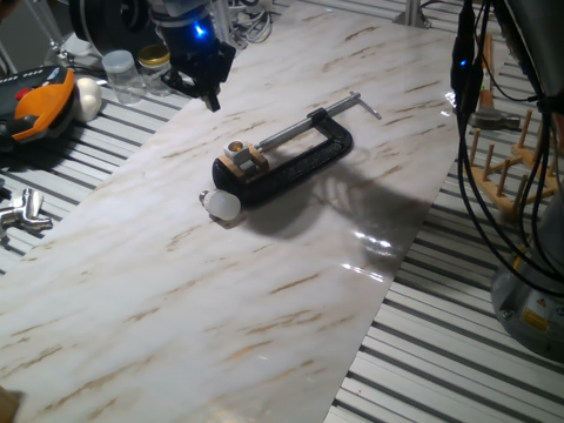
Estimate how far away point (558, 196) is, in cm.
68.8
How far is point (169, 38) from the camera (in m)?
0.760
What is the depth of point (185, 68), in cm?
80.6
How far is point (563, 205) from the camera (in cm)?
67.9
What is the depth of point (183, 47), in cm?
76.6
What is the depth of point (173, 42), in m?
0.765
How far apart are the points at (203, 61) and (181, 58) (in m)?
0.039
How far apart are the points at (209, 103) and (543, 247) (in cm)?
54.8
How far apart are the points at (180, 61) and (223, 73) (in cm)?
8.2
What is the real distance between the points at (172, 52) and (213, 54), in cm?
6.2
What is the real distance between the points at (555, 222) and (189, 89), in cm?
55.9
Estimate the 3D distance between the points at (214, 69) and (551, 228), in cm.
54.0
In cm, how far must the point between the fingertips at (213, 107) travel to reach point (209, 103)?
2.4
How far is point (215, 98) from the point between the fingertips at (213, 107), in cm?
2.6
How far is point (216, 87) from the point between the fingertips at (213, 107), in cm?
4.5
